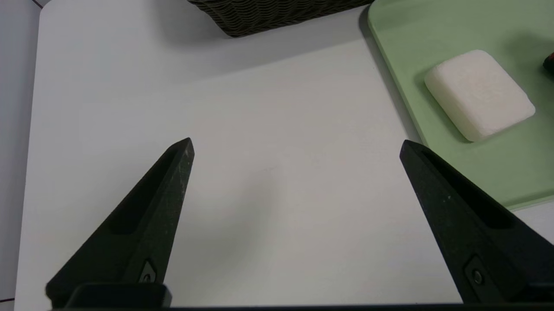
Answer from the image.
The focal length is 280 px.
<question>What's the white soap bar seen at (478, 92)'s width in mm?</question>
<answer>approx. 66 millimeters</answer>
